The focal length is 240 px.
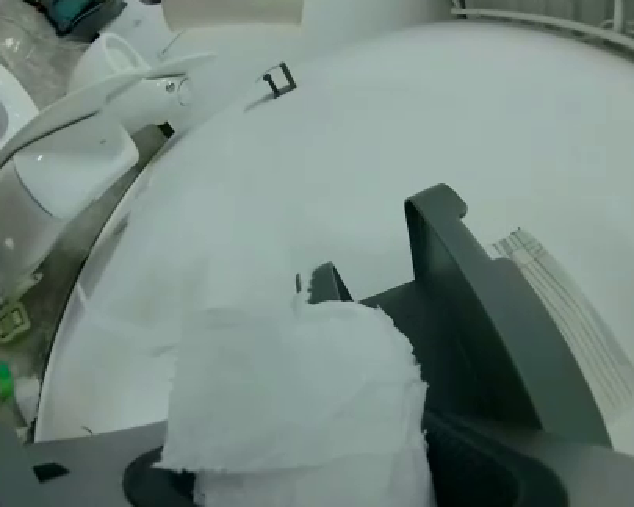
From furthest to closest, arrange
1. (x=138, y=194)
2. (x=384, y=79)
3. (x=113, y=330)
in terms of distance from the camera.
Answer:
(x=138, y=194), (x=384, y=79), (x=113, y=330)

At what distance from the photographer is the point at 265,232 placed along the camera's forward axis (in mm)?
312

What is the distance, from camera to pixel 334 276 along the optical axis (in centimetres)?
12.5

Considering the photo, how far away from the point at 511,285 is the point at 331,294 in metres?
0.080

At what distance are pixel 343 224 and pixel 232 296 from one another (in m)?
0.150

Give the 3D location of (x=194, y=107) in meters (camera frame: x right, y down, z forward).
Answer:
(-0.808, -0.990, 1.406)

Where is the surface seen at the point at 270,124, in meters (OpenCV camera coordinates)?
(-0.134, -0.368, 0.644)

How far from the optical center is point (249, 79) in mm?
1285

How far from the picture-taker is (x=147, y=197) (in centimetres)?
75.0

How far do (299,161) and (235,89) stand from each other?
1.352m

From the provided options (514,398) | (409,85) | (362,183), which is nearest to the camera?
(514,398)

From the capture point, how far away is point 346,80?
26.62 inches

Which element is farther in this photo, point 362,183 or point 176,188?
point 176,188

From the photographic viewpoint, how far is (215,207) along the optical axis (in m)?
0.432

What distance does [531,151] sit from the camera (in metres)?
0.223

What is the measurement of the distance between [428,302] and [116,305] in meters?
0.541

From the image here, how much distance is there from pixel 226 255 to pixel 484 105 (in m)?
0.478

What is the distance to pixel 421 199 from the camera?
11.0 centimetres

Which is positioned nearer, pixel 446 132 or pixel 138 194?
pixel 446 132

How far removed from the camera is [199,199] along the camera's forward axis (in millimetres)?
496

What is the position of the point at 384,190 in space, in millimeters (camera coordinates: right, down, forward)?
(78, -76, 271)

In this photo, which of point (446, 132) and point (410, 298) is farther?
point (446, 132)

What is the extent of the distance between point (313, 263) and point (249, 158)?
0.384 m
